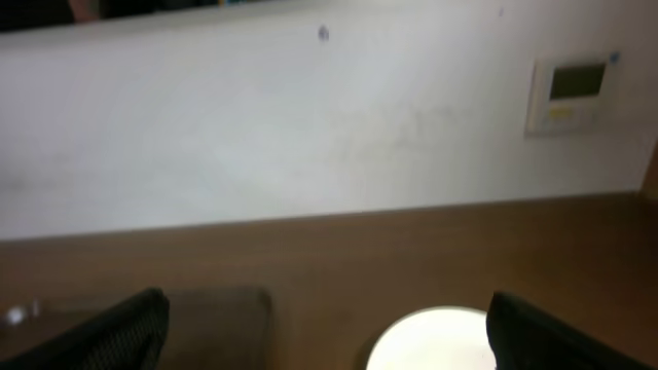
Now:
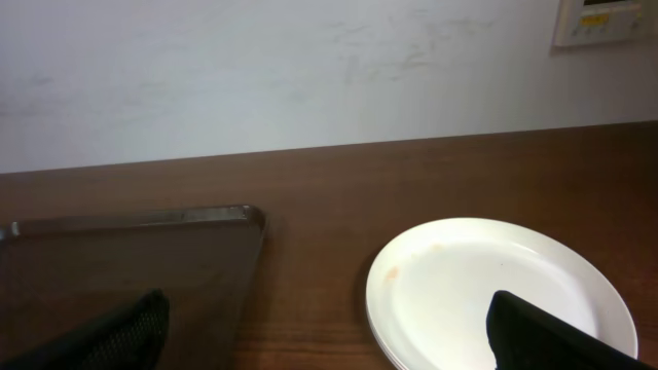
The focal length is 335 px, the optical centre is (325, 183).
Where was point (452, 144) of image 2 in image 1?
[441, 215]
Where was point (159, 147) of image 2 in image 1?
[169, 214]
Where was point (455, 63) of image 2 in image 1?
[442, 144]
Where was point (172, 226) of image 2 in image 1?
[184, 305]
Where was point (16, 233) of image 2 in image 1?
[37, 314]
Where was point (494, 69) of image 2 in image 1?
[476, 149]
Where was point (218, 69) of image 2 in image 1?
[226, 147]
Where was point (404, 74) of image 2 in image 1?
[396, 153]
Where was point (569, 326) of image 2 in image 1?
on the gripper
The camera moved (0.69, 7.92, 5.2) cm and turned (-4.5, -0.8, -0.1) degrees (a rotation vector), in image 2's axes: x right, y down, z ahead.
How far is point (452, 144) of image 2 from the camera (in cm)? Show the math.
Same point in image 1: (441, 215)
Lens distortion: small
Corrected for the turn = (441, 215) rotated by (4.5, 0.8, 0.1) degrees = (446, 189)
Disparity in y = 189 - 144 = 45 px
Pixels from centre = 189 - 183 = 6 px
Depth = (focal length · move down - pixels from centre · move ahead) / disparity = (335 · 7.92 - 6 · 5.2) / 45 = (2653.2 - 31.2) / 45 = 2622 / 45 = 58.3 cm
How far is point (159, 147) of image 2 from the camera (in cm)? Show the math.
Same point in image 1: (169, 214)
Lens distortion: small
Corrected for the turn = (169, 214) rotated by (4.5, 0.8, 0.1) degrees = (175, 187)
Disparity in y = 187 - 147 = 40 px
Pixels from centre = 187 - 183 = 4 px
Depth = (focal length · move down - pixels from centre · move ahead) / disparity = (335 · 7.92 - 4 · 5.2) / 40 = (2653.2 - 20.8) / 40 = 2632.4 / 40 = 65.8 cm
